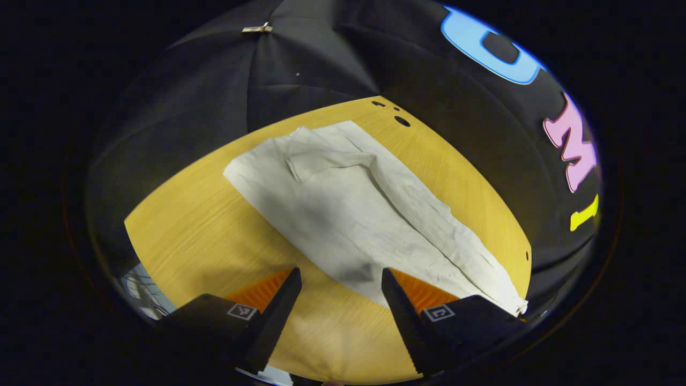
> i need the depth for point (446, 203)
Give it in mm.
283 millimeters
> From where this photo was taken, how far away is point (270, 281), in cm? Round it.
11 centimeters
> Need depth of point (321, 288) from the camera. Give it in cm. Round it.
13 centimeters
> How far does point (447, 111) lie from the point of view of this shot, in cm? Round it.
41 centimeters
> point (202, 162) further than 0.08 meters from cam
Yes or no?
yes
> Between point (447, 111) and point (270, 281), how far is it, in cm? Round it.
62 centimeters
